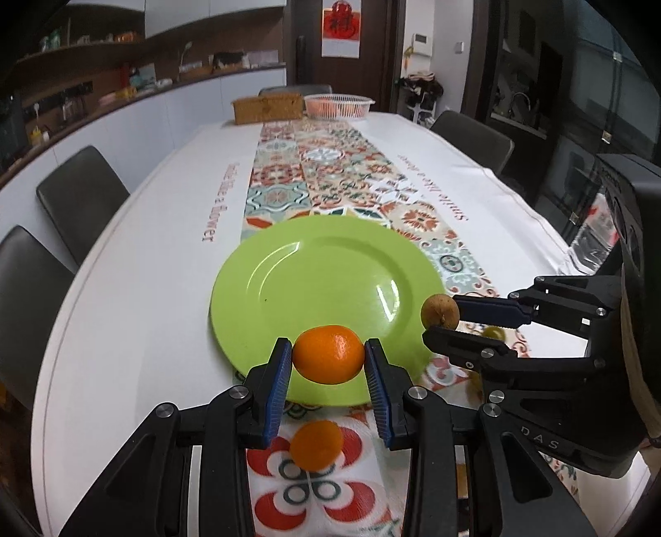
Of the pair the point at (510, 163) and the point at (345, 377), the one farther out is the point at (510, 163).
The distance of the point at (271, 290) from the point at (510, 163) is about 249.1 centimetres.
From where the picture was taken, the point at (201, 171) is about 47.3 centimetres away.
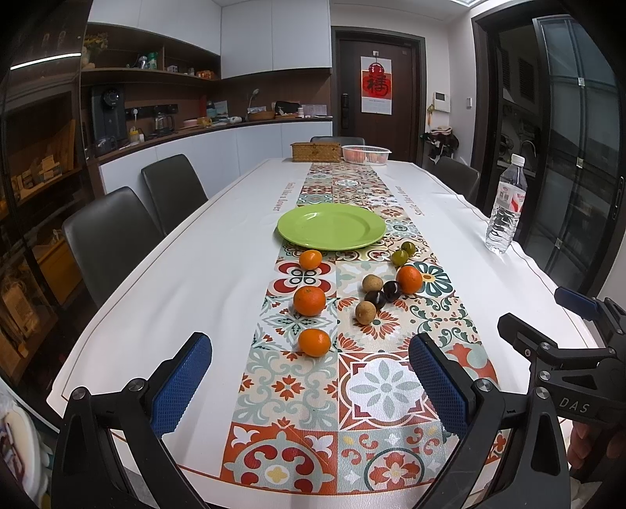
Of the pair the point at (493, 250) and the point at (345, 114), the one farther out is the point at (345, 114).
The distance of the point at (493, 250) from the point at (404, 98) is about 245.1 centimetres.
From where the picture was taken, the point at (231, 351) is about 25.7 centimetres away.
